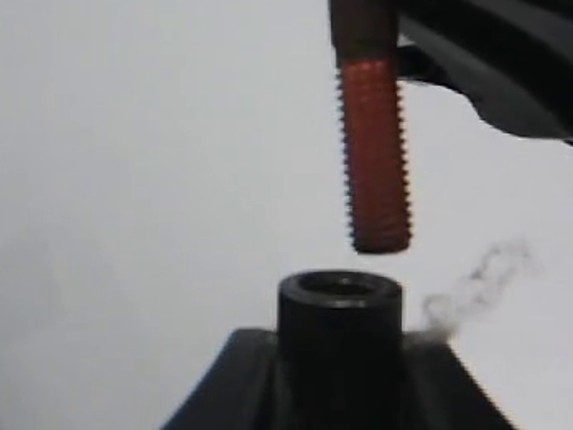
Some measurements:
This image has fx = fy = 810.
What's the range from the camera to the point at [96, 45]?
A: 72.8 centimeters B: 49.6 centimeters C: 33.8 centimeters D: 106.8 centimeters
D

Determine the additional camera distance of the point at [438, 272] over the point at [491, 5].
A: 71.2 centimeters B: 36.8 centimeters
A

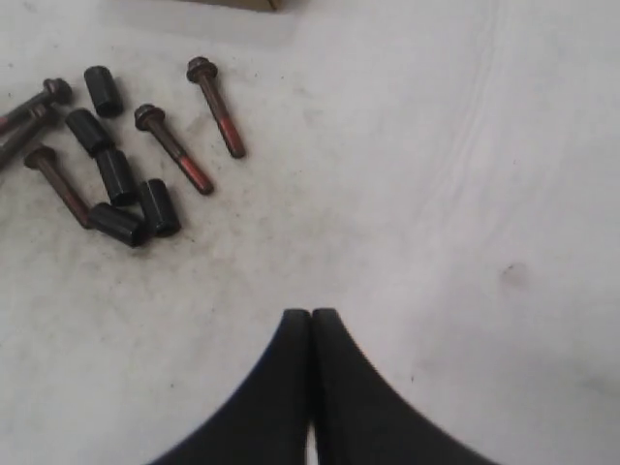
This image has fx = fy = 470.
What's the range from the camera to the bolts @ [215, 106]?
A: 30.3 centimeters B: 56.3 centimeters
A

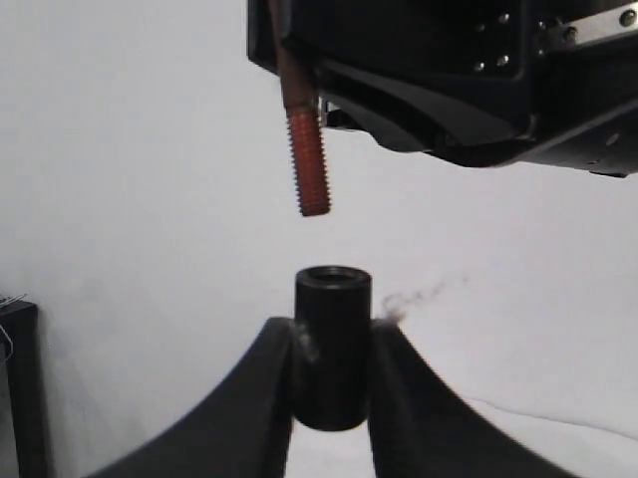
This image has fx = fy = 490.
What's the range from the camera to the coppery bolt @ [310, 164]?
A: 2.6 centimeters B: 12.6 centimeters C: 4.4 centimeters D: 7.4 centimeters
B

